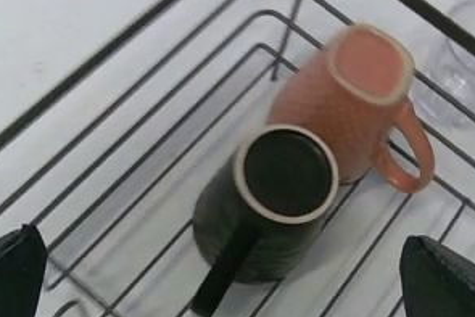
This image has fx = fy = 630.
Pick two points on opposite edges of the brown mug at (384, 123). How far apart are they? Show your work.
Real size ~ 8.6 cm
Edges: (308, 63), (433, 161)
Size in the image = sqrt((433 - 308)**2 + (161 - 63)**2) = 159 px
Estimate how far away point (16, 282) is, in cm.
13.3
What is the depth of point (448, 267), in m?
0.118
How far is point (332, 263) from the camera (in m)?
0.385
